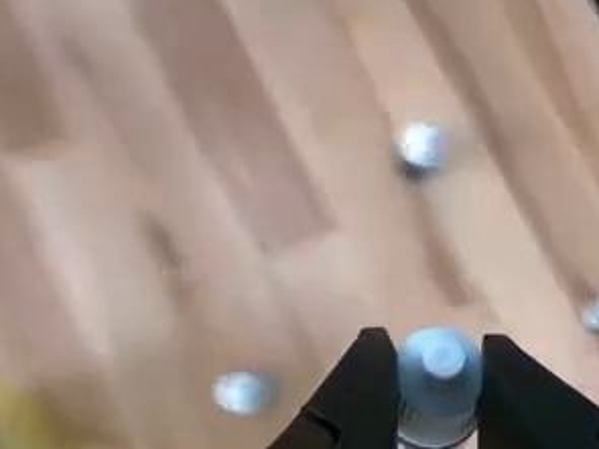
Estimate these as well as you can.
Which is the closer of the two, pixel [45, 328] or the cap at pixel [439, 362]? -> the cap at pixel [439, 362]
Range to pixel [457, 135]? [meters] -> about 0.336m
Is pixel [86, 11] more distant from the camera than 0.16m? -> yes
